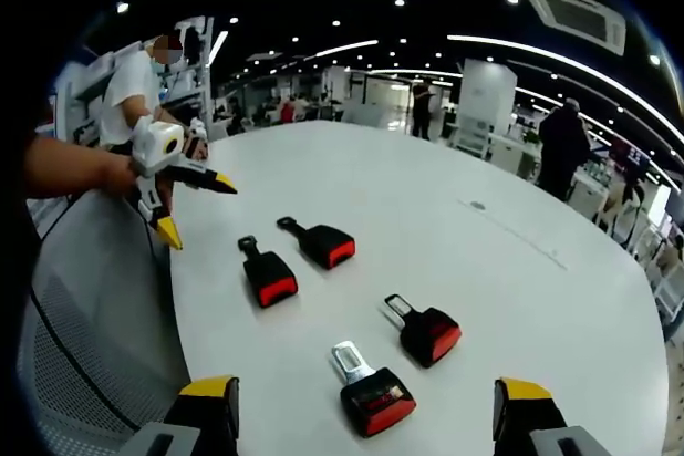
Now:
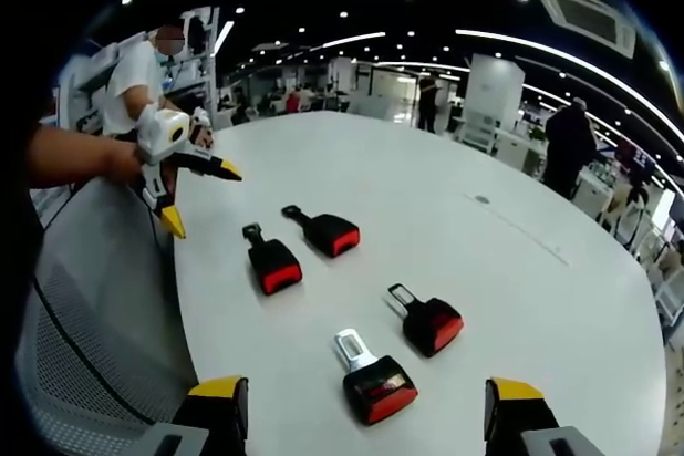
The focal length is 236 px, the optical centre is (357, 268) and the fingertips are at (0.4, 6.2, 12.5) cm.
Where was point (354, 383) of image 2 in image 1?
[351, 395]
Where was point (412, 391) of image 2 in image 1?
[410, 402]
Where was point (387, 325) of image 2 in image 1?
[384, 337]
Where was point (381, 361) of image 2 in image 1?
[378, 373]
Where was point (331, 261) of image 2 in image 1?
[327, 273]
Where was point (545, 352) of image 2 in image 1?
[544, 356]
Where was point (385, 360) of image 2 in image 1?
[383, 372]
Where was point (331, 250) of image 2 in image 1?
[327, 262]
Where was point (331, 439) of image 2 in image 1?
[329, 452]
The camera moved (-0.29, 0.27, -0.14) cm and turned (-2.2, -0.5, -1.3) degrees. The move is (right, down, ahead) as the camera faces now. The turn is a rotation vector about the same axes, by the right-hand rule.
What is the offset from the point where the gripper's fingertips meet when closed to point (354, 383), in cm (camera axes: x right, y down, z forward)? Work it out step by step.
Match in image 1: (351, 395)
Lens distortion: too large to triangulate
Estimated depth ≈ 17.5 cm
Right of the camera ≈ -0.2 cm
Down from the camera ≈ 9.3 cm
From the fingertips = (right, down, depth) - fingertips = (-0.2, 9.3, 17.5) - (0.4, 6.2, 12.5) = (-0.6, 3.1, 5.0) cm
Between the fingers? no
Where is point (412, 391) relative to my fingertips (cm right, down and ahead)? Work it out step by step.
Match in image 1: (410, 402)
Lens distortion: too large to triangulate
Estimated depth ≈ 17.3 cm
Right of the camera ≈ 4.6 cm
Down from the camera ≈ 10.2 cm
From the fingertips = (right, down, depth) - fingertips = (4.6, 10.2, 17.3) - (0.4, 6.2, 12.5) = (4.2, 4.0, 4.8) cm
Between the fingers? no
